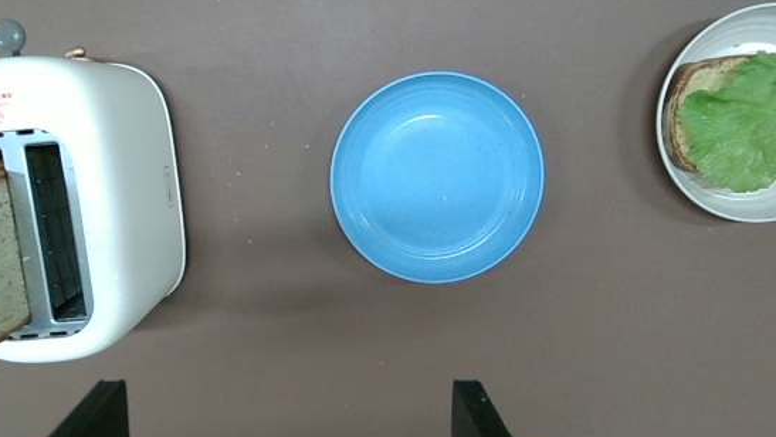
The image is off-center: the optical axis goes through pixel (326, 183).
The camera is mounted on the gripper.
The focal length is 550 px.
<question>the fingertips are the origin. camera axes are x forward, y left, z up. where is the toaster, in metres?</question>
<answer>[0.213, 0.163, 0.103]</answer>
